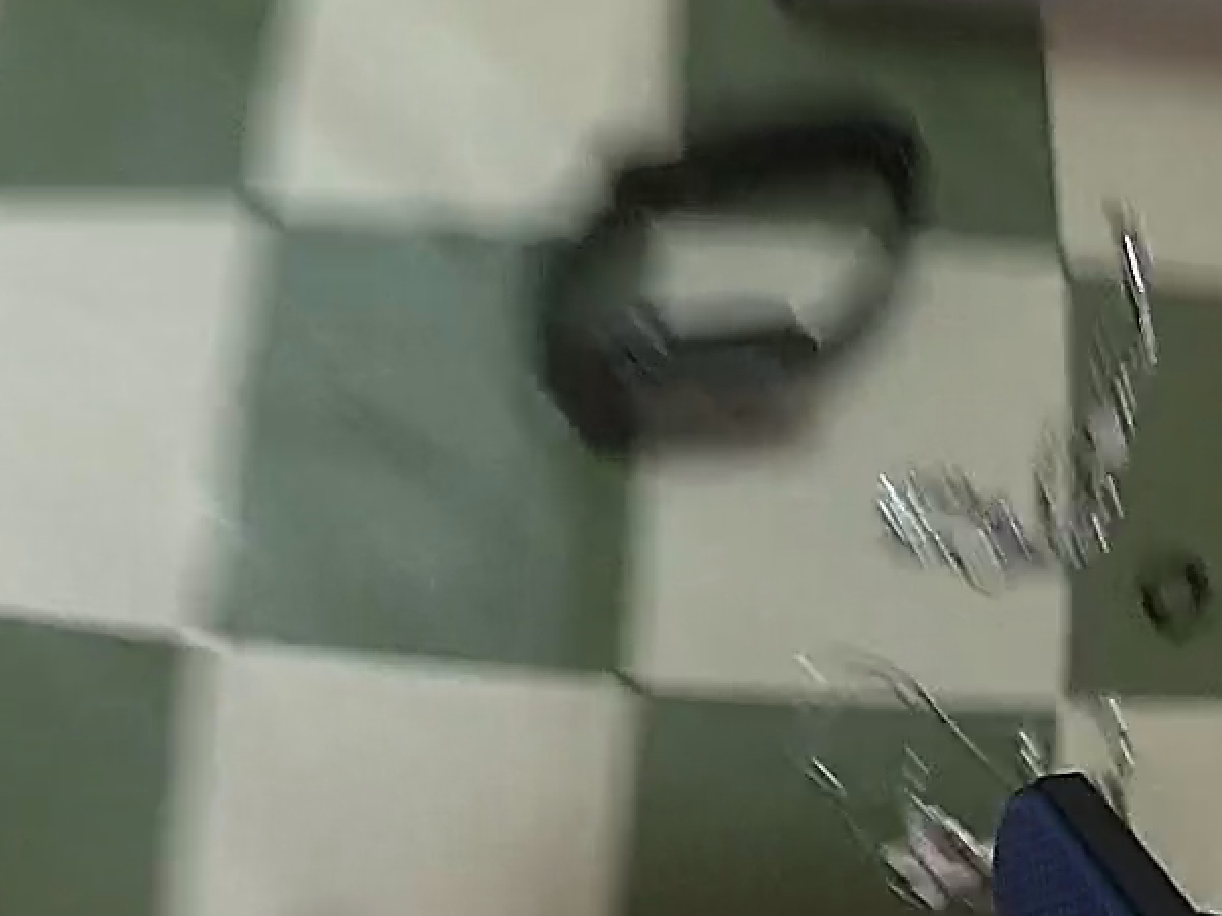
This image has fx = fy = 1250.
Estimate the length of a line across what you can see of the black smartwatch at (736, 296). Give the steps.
Actual size ≈ 5.3 cm
Endpoints: (720, 127), (750, 439)
Size in the image = √((750 - 720)² + (439 - 127)²) = 313 px
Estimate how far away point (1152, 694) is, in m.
0.19
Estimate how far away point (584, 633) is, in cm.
20.5
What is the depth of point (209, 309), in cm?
22.4
